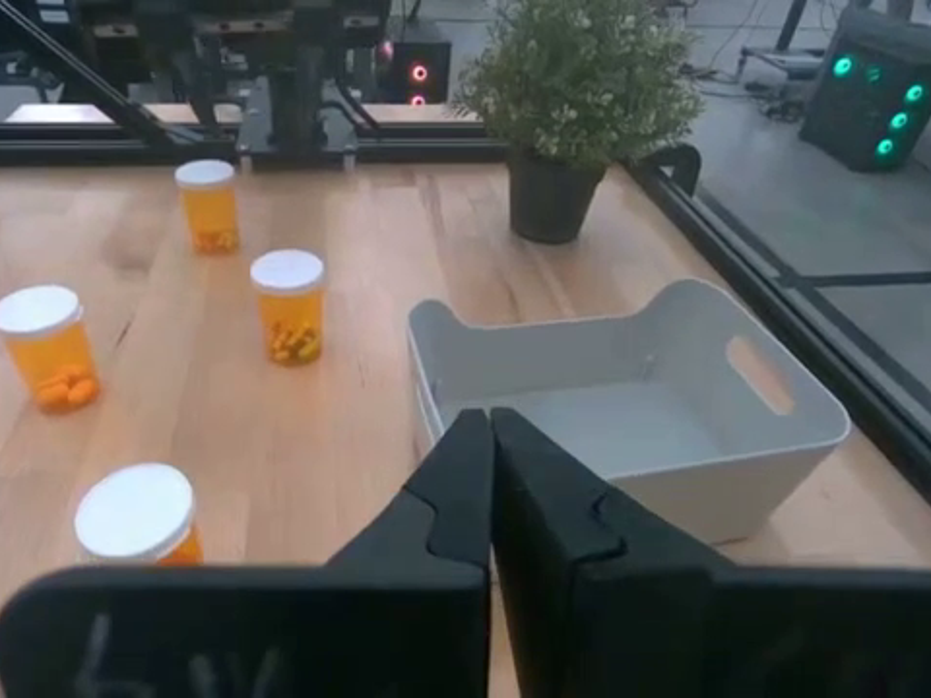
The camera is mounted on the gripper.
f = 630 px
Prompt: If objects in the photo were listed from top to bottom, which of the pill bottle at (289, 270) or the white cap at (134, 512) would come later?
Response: The white cap.

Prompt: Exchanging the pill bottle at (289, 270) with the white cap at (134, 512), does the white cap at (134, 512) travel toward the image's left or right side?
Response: Right.

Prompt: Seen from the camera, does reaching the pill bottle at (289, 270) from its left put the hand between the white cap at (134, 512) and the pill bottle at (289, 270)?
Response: Yes.

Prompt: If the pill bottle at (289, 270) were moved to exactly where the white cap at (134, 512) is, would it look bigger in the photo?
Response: Yes.

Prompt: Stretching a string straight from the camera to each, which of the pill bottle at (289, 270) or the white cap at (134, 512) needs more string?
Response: The pill bottle.

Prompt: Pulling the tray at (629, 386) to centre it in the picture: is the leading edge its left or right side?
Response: Left.

